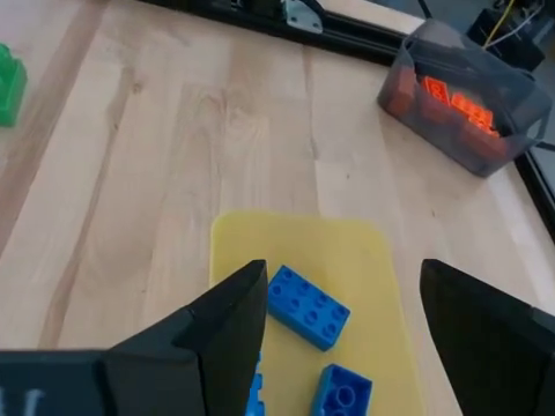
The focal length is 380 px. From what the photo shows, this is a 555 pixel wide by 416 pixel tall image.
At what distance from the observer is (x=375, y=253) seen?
29.0 cm

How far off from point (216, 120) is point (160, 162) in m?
0.078

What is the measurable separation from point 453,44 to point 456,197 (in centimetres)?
23.4

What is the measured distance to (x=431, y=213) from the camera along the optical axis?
38.8cm

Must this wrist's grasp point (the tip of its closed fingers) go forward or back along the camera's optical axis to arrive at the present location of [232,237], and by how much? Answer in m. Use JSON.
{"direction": "forward", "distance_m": 0.149}

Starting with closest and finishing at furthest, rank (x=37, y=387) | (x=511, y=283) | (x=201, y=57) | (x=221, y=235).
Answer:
(x=37, y=387)
(x=221, y=235)
(x=511, y=283)
(x=201, y=57)

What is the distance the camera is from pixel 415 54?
52.8 cm

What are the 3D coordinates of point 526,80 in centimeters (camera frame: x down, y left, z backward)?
(-16.9, -33.0, -46.8)

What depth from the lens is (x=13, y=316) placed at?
9.51 inches

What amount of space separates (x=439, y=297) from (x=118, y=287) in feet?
0.769

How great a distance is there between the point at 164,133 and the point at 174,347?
0.319 meters

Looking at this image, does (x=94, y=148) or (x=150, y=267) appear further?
(x=94, y=148)

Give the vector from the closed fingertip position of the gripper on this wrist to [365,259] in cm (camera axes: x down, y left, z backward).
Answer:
(2.3, -5.3, -19.1)

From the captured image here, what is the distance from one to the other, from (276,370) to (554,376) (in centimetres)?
22.9

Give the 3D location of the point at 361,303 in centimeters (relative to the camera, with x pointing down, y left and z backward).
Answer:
(7.9, -7.0, -30.4)

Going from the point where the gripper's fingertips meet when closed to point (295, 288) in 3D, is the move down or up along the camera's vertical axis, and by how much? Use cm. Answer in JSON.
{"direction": "down", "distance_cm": 4.0}

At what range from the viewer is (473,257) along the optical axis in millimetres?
369

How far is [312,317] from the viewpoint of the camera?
267 millimetres

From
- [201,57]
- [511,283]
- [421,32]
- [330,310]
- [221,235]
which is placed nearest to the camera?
[221,235]

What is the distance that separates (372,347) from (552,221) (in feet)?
1.005

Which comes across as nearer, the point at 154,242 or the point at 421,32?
the point at 154,242

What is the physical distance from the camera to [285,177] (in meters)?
0.363

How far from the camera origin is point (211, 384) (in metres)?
0.064

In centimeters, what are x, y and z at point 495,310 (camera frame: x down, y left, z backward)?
(2.0, -4.2, -6.9)

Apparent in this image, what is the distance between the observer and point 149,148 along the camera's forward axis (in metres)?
0.340

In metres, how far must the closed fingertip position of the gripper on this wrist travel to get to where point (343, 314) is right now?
0.176
